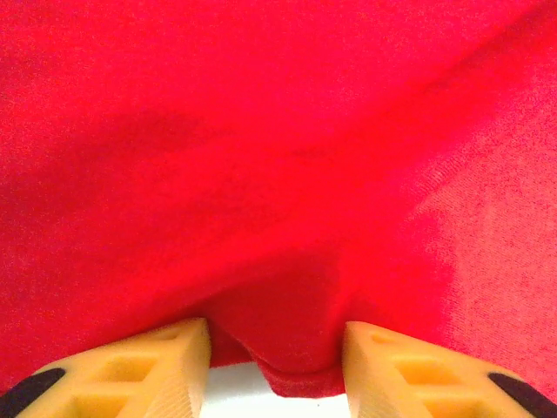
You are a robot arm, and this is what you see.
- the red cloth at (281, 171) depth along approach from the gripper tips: 1.2 cm
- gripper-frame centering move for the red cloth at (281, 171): 0.1 cm to the right, 4.3 cm up
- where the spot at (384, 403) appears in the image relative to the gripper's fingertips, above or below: below
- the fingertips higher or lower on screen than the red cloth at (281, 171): lower
